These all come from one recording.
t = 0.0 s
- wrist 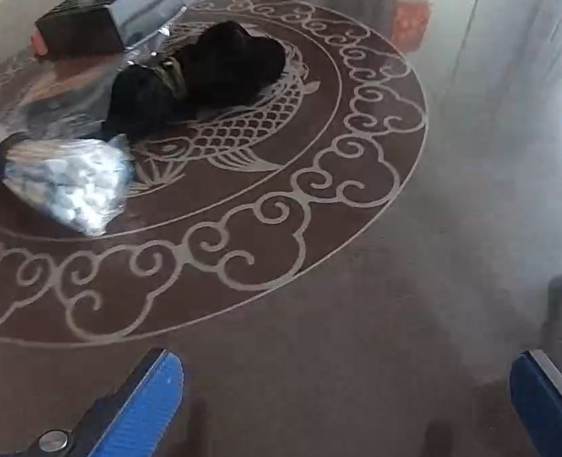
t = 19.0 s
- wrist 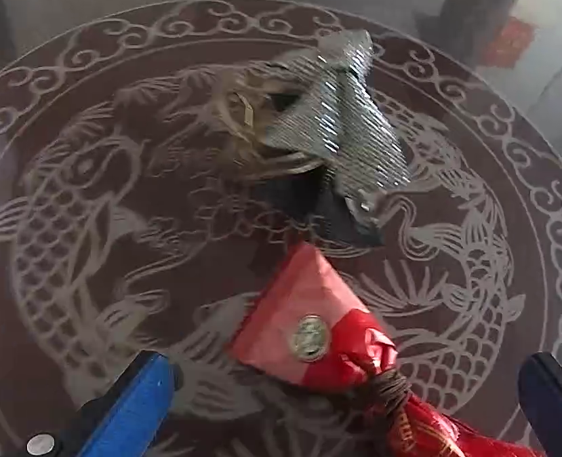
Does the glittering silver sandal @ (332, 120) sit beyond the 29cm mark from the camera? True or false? False
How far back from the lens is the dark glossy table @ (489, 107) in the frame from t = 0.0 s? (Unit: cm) It's 24.8cm away.
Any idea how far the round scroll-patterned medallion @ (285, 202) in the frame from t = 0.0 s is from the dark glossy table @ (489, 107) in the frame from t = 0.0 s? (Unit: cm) approx 16.4cm
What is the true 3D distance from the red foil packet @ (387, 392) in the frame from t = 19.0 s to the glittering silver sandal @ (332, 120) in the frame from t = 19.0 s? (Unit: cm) It's about 7.9cm.
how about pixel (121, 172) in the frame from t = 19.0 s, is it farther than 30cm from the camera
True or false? False
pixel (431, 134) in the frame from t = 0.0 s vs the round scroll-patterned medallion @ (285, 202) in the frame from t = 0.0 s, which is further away Pixel (431, 134) in the frame from t = 0.0 s, it's more distant.
